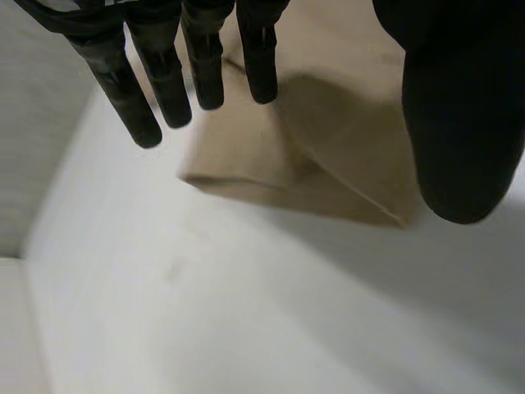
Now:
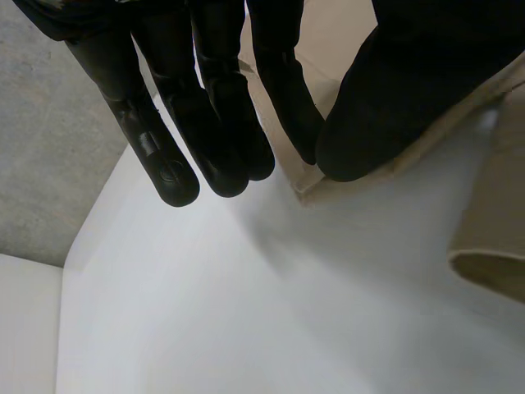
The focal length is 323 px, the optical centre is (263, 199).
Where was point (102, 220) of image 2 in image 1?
[54, 215]
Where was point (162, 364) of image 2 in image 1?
[105, 267]
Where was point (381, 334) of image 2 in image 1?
[178, 214]
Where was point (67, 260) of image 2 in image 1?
[27, 252]
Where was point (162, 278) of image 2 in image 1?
[102, 231]
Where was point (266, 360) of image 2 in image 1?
[146, 240]
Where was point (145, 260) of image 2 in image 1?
[90, 226]
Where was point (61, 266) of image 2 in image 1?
[20, 257]
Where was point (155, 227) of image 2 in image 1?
[94, 207]
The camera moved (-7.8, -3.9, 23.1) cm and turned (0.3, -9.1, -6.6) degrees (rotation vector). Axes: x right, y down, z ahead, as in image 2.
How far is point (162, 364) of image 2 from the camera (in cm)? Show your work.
Match in image 1: (105, 267)
Lens distortion: small
With the camera's turn undone = (105, 267) rotated by (-0.3, 9.1, 6.6) degrees = (158, 250)
Shift in y = 250 - 364 = -114 px
Pixels from centre = 250 - 199 = 51 px
Depth = (focal length × move down - pixels from centre × move ahead) / shift = (323 × (-3.9) - 51 × 23.1) / (-114) = (-1259.7 - 1178.1) / (-114) = -2437.8 / (-114) = 21.4 cm
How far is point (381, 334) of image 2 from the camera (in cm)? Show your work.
Match in image 1: (178, 214)
Lens distortion: small
With the camera's turn undone = (178, 214) rotated by (-0.3, 9.1, 6.6) degrees = (230, 209)
Shift in x = 230 - 381 = -151 px
Pixels from centre = 230 - 263 = -33 px
Depth = (focal length × move right - pixels from centre × move ahead) / shift = (323 × (-7.8) - (-33) × 23.1) / (-151) = (-2519.4 - (-762.3)) / (-151) = -1757.1 / (-151) = 11.6 cm
